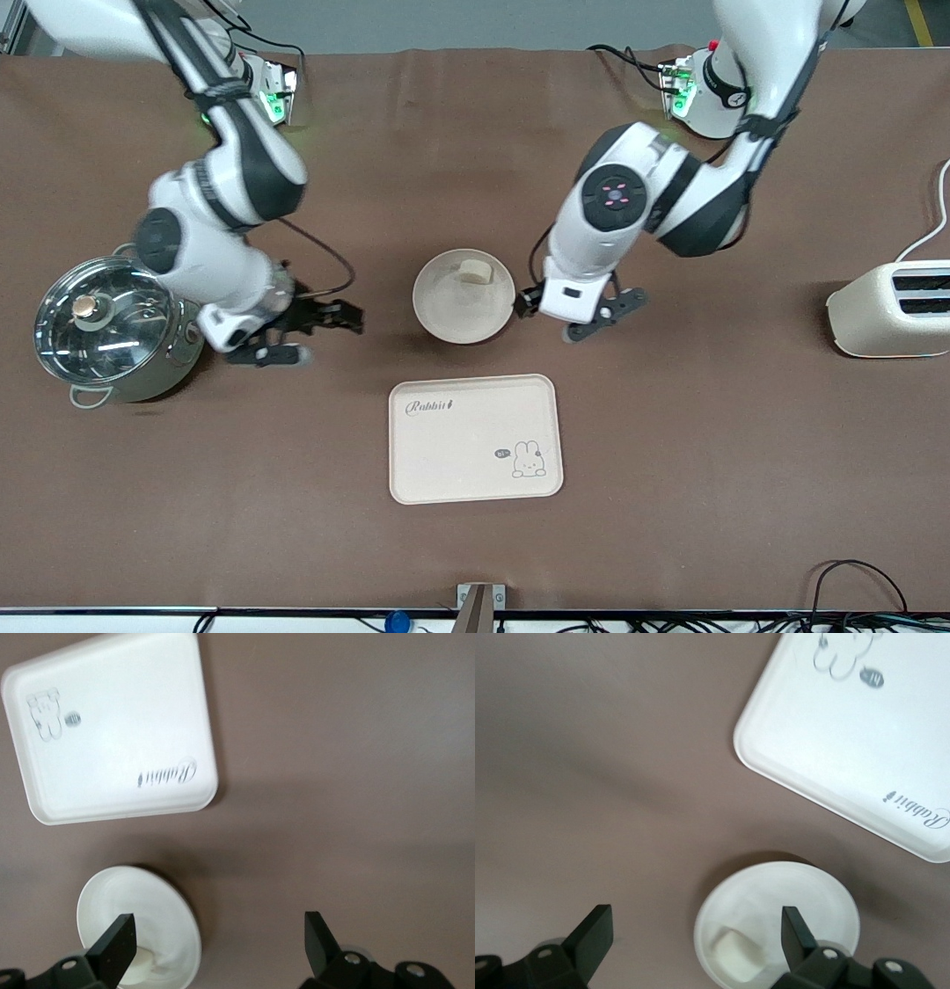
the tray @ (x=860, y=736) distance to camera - 0.306 m
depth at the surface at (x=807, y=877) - 0.342 m
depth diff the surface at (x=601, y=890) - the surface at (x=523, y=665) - 0.066 m
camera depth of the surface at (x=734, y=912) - 0.360 m
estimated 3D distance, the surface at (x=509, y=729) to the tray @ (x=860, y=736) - 0.376 m
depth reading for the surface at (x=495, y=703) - 0.299 m
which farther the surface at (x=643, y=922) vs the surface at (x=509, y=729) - the surface at (x=643, y=922)
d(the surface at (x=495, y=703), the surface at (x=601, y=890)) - 0.237 m
